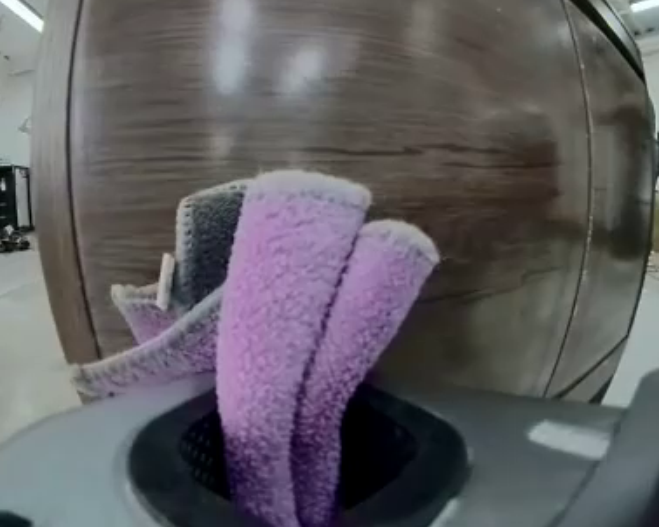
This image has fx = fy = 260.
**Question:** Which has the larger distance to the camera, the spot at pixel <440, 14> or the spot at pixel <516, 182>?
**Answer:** the spot at pixel <516, 182>

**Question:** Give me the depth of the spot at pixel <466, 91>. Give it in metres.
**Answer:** roughly 0.138 metres

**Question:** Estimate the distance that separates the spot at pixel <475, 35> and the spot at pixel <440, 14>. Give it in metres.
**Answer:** roughly 0.029 metres

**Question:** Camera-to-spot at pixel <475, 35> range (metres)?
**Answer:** roughly 0.131 metres

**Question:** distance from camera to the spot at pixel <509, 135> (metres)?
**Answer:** roughly 0.155 metres

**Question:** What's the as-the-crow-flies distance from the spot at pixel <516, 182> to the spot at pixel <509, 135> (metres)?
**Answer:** roughly 0.032 metres

